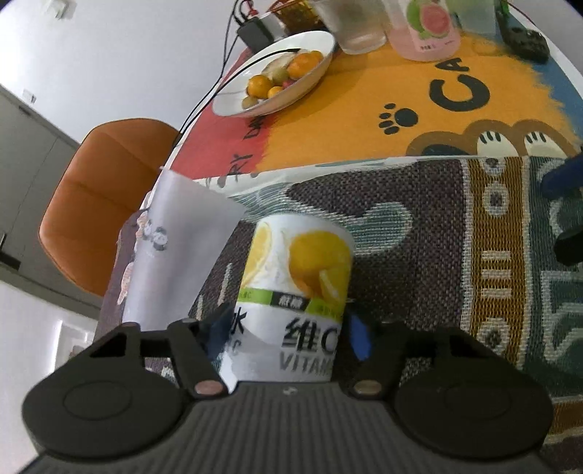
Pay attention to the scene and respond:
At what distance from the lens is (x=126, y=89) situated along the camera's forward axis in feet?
2.531

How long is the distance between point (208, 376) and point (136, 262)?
0.171 m

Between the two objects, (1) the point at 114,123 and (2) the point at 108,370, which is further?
(1) the point at 114,123

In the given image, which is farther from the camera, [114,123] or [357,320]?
[114,123]

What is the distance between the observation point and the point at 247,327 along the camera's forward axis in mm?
122

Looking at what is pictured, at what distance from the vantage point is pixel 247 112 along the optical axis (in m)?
0.298

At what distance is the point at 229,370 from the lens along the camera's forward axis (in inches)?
4.71

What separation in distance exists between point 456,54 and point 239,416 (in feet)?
1.218

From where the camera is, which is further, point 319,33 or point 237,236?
point 319,33

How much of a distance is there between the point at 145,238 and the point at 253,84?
0.840 feet

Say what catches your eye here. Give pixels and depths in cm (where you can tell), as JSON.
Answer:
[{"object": "glass", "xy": [359, 26]}, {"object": "orange chair", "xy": [98, 197], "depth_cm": 55.2}, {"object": "frosted plastic cup", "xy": [175, 255], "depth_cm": 19.8}, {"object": "lemon-label vitamin bottle", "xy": [295, 291], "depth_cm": 12.3}]

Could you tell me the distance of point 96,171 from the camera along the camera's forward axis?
546mm

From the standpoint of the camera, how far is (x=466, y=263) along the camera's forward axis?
13.6 cm

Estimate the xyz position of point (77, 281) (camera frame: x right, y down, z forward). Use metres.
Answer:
(-0.450, 0.079, 0.445)

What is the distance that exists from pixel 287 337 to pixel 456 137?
0.662 ft

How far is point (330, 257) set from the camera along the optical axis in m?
0.131

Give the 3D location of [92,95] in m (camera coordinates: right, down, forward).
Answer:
(-0.834, -0.632, 0.793)

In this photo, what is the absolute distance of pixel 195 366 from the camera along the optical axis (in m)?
0.069
